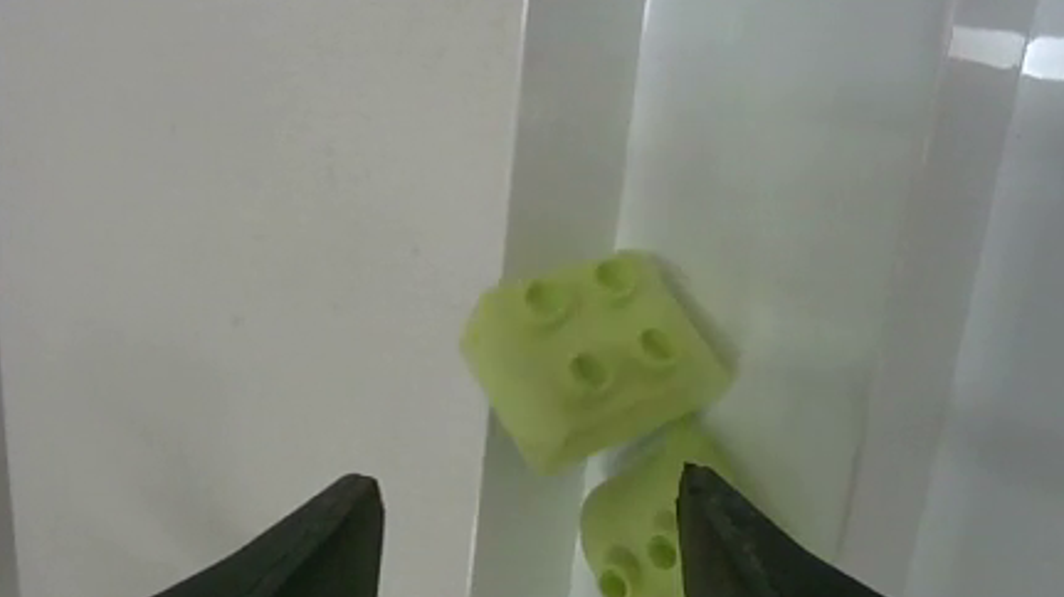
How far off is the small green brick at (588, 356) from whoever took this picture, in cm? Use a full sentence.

Looking through the camera, the small green brick at (588, 356) is about 18.9 cm away.

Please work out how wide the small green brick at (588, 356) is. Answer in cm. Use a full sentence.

Edge to edge, the small green brick at (588, 356) spans 4.3 cm.

